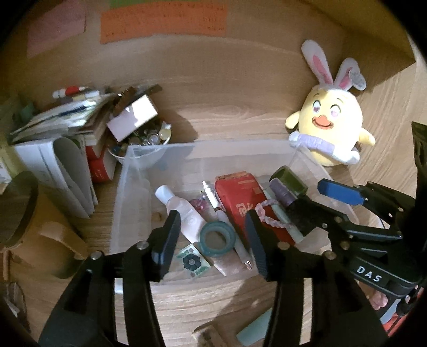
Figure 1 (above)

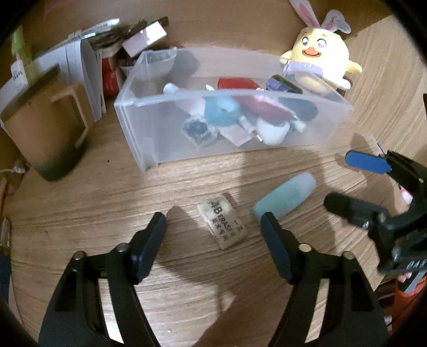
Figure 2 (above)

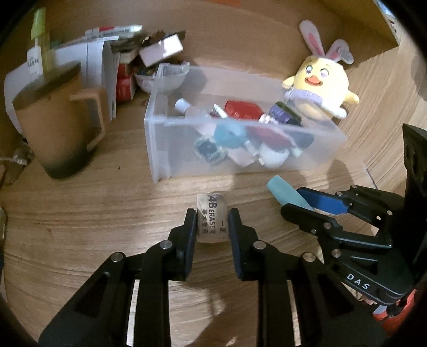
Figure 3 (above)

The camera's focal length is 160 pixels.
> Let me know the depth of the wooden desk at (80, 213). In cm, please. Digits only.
12.3
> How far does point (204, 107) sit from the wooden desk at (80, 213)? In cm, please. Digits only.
25.1
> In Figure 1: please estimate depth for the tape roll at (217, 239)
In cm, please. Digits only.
17.4
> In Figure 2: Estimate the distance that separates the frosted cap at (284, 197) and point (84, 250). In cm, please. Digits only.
18.5
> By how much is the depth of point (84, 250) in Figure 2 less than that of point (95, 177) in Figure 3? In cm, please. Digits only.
5.3
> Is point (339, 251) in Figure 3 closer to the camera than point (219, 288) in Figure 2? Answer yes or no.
Yes.
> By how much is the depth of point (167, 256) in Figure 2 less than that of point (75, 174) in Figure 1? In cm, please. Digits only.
4.1
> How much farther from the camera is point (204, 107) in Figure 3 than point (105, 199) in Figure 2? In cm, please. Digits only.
14.7
